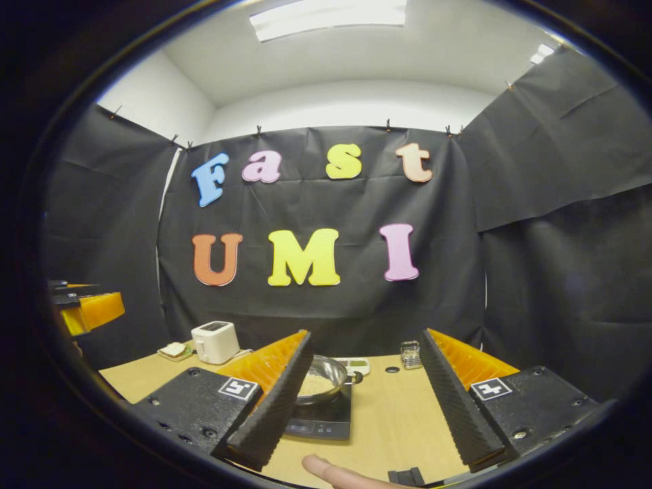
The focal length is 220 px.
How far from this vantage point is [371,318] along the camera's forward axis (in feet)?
3.149

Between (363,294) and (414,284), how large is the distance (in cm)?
25.2

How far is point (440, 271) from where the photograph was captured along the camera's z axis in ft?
3.077

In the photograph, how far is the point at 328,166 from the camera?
3.881 feet

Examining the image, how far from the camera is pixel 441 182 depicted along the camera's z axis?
1.014 metres

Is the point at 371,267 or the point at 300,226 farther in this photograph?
the point at 300,226

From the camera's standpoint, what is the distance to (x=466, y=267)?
2.941 ft

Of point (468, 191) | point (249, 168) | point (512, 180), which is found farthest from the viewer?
point (249, 168)

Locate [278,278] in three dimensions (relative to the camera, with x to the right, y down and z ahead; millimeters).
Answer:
(-240, 188, 1068)

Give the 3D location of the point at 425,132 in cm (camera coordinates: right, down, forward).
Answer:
(61.1, -84.6, 114.5)

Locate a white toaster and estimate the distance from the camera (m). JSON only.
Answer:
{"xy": [214, 341], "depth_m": 0.718}

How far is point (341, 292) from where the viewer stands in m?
1.009

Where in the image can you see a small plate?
(174,350)

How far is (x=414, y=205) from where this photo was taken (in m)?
1.030

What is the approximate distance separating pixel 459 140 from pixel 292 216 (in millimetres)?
1148

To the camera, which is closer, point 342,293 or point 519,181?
point 519,181

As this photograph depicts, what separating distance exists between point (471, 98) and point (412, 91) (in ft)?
1.816

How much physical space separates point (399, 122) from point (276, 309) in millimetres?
1532

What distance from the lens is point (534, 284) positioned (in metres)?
0.509
